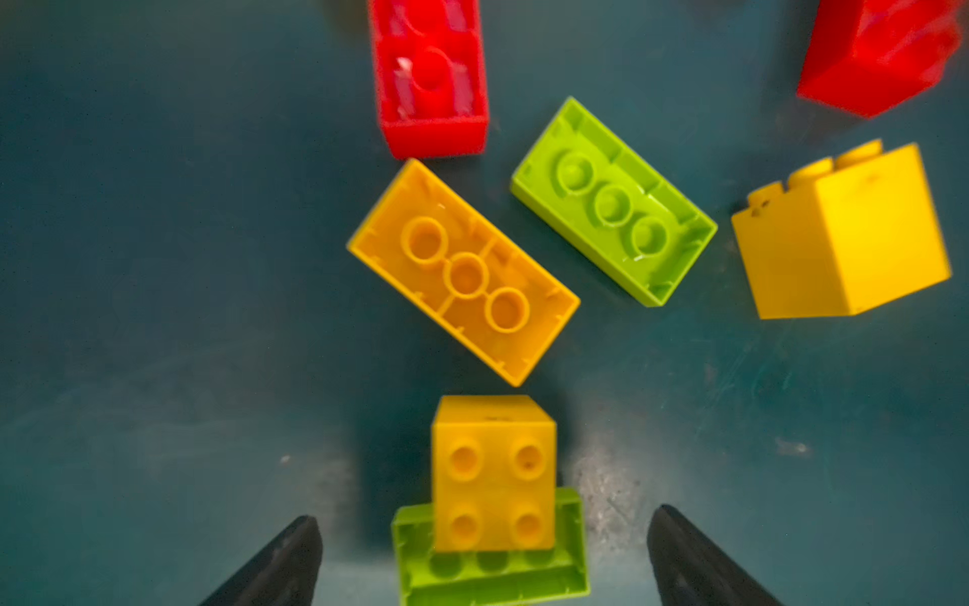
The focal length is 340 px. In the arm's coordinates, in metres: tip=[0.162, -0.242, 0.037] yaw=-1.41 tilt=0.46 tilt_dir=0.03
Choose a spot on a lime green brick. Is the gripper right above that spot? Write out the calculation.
Lime green brick: at (490, 576)
Where the gripper would land: (473, 529)
Offset right in the picture ≈ 0.007 m
Offset up in the picture ≈ -0.025 m
Picture right, in the arm's axes = (cos(yaw), sin(yaw)) = (cos(-1.41), sin(-1.41)) = (0.160, -0.987)
Picture up, in the arm's axes = (-sin(yaw), cos(yaw)) = (0.987, 0.160)
Move = offset right × picture right + offset up × picture up = 0.007 × (0.160, -0.987) + (-0.025) × (0.987, 0.160) = (-0.024, -0.011) m
Goal = tip + move = (0.162, -0.242) + (-0.024, -0.011) = (0.138, -0.253) m
Length of the move = √((-0.024)² + (-0.011)²) = 0.026 m
Lined up (within 0.02 m)? 0.026 ≥ 0.02, so no
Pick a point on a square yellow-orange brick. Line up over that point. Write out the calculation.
Square yellow-orange brick: at (493, 473)
Where the gripper would land: (473, 529)
Offset right in the picture ≈ 0.005 m
Offset up in the picture ≈ 0.016 m
Picture right, in the arm's axes = (cos(yaw), sin(yaw)) = (cos(-1.41), sin(-1.41)) = (0.160, -0.987)
Picture up, in the arm's axes = (-sin(yaw), cos(yaw)) = (0.987, 0.160)
Move = offset right × picture right + offset up × picture up = 0.005 × (0.160, -0.987) + 0.016 × (0.987, 0.160) = (0.017, -0.002) m
Goal = tip + move = (0.162, -0.242) + (0.017, -0.002) = (0.179, -0.244) m
Length of the move = √(0.017² + (-0.002)²) = 0.017 m
Lined up before the move (within 0.02 m)? 0.017 < 0.02, so yes
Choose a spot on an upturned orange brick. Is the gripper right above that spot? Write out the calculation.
Upturned orange brick: at (465, 273)
Where the gripper would land: (473, 529)
Offset right in the picture ≈ -0.001 m
Offset up in the picture ≈ 0.067 m
Picture right, in the arm's axes = (cos(yaw), sin(yaw)) = (cos(-1.41), sin(-1.41)) = (0.160, -0.987)
Picture up, in the arm's axes = (-sin(yaw), cos(yaw)) = (0.987, 0.160)
Move = offset right × picture right + offset up × picture up = -0.001 × (0.160, -0.987) + 0.067 × (0.987, 0.160) = (0.066, 0.012) m
Goal = tip + move = (0.162, -0.242) + (0.066, 0.012) = (0.228, -0.230) m
Length of the move = √(0.066² + 0.012²) = 0.067 m
Lined up (within 0.02 m)? 0.067 ≥ 0.02, so no
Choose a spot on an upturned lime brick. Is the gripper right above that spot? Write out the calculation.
Upturned lime brick: at (614, 203)
Where the gripper would land: (473, 529)
Offset right in the picture ≈ 0.048 m
Offset up in the picture ≈ 0.089 m
Picture right, in the arm's axes = (cos(yaw), sin(yaw)) = (cos(-1.41), sin(-1.41)) = (0.160, -0.987)
Picture up, in the arm's axes = (-sin(yaw), cos(yaw)) = (0.987, 0.160)
Move = offset right × picture right + offset up × picture up = 0.048 × (0.160, -0.987) + 0.089 × (0.987, 0.160) = (0.096, -0.033) m
Goal = tip + move = (0.162, -0.242) + (0.096, -0.033) = (0.258, -0.275) m
Length of the move = √(0.096² + (-0.033)²) = 0.102 m
Lined up (within 0.02 m)? 0.102 ≥ 0.02, so no
